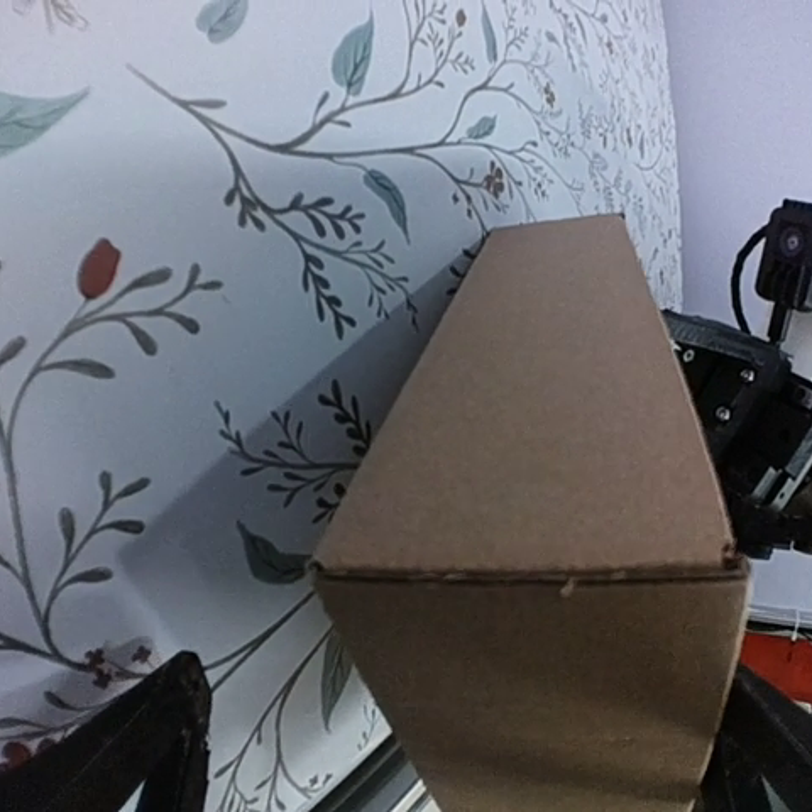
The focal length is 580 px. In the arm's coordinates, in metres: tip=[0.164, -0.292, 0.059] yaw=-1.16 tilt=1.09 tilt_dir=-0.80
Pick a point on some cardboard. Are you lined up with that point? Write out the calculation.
Cardboard: pixel (533, 579)
Where the gripper would land if it went straight down: (453, 695)
Offset right in the picture ≈ -0.019 m (measured parallel to the ground, though from here the point appears right of the landing spot)
Offset up in the picture ≈ 0.036 m
Picture right, in the arm's axes = (cos(yaw), sin(yaw)) = (cos(-1.16), sin(-1.16)) = (0.399, -0.917)
Picture up, in the arm's axes = (-sin(yaw), cos(yaw)) = (0.917, 0.399)
Move = offset right × picture right + offset up × picture up = -0.019 × (0.399, -0.917) + 0.036 × (0.917, 0.399) = (0.025, 0.032) m
Target = tip + move = (0.164, -0.292) + (0.025, 0.032) = (0.189, -0.260) m
Distance to move = √(0.025² + 0.032²) = 0.041 m
Lined up (within 0.02 m)? 0.041 ≥ 0.02, so no
